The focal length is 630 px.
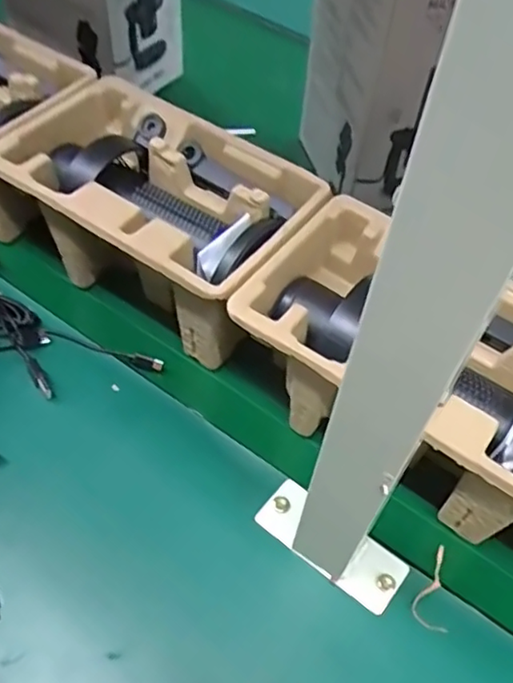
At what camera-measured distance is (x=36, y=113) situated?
51.0 centimetres

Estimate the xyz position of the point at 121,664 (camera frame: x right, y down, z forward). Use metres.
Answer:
(-0.080, 0.191, 0.363)

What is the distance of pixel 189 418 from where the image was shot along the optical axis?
1.540 feet

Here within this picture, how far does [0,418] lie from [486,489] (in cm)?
33.8

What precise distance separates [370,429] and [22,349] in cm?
33.3

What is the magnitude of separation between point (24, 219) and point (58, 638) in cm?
35.6

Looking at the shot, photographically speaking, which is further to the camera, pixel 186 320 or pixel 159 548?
pixel 186 320

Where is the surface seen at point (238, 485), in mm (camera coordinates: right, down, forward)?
(-12, 101, 436)

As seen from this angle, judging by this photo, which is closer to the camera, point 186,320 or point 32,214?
point 186,320

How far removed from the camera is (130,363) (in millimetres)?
496

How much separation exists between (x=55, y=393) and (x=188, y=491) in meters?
0.13

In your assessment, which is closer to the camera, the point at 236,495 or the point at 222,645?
the point at 222,645

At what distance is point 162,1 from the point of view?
2.171ft

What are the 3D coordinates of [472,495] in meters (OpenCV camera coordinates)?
(0.134, 0.096, 0.386)

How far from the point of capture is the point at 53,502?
0.43 metres

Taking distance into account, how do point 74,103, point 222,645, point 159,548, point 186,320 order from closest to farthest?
1. point 222,645
2. point 159,548
3. point 186,320
4. point 74,103

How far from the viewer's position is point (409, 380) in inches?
8.82

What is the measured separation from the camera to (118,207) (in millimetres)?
438

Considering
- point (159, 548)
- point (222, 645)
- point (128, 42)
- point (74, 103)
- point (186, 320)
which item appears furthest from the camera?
point (128, 42)

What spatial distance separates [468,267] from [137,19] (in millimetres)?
571

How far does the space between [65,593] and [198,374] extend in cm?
19.0

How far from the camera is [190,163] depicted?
50.2 cm

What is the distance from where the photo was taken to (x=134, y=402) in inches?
18.89
